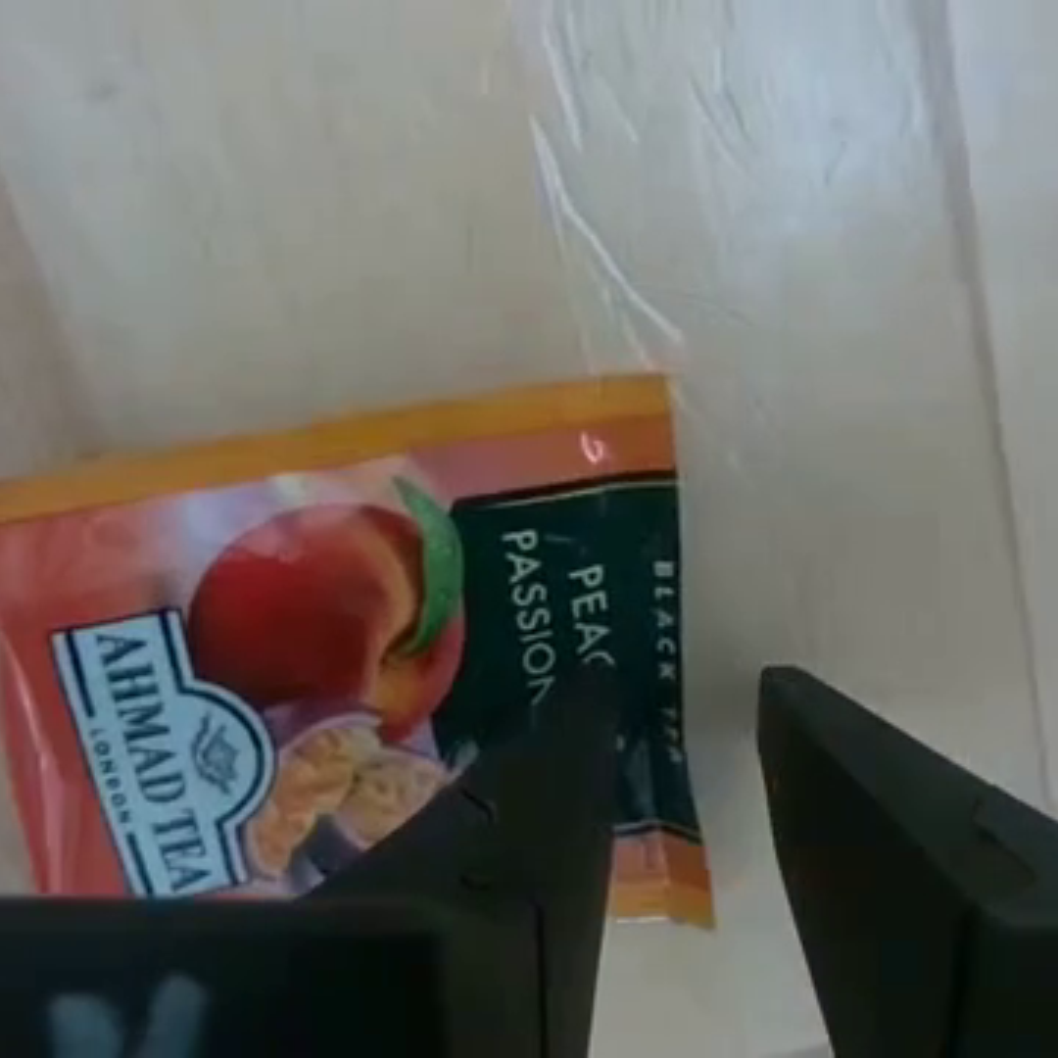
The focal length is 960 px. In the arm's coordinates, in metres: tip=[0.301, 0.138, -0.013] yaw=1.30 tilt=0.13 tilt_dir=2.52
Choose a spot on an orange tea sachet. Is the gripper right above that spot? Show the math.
Orange tea sachet: pixel (315, 692)
Going straight down, the gripper lands at: (689, 698)
Gap right in the image ≈ -0.040 m
Gap up in the image ≈ 0.003 m
Image right, in the arm's axes = (cos(yaw), sin(yaw)) = (cos(1.30), sin(1.30)) = (0.267, 0.964)
Image up, in the arm's axes = (-sin(yaw), cos(yaw)) = (-0.964, 0.267)
Move = gap right × image right + gap up × image up = -0.040 × (0.267, 0.964) + 0.003 × (-0.964, 0.267) = (-0.014, -0.038) m
New position = tip + move = (0.301, 0.138) + (-0.014, -0.038) = (0.287, 0.100) m
Length of the move = √((-0.014)² + (-0.038)²) = 0.040 m
Lined up (within 0.02 m)? 0.040 ≥ 0.02, so no
